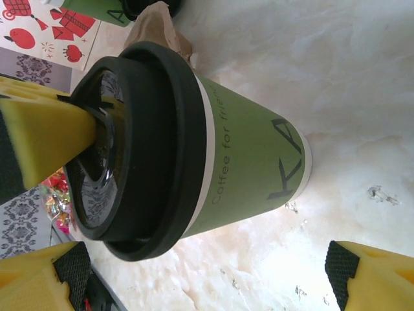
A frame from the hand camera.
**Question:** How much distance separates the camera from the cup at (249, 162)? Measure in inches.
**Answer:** The depth is 4.0 in.

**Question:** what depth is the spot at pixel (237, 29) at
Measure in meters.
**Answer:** Approximately 0.214 m.

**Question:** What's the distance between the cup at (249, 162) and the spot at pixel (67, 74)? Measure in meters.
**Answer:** Best guess: 0.711 m.

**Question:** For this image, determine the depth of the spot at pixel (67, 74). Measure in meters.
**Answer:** Depth: 0.659 m.

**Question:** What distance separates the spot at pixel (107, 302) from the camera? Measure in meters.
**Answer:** 0.373 m from the camera.

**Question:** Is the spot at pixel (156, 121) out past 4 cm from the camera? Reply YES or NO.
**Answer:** YES

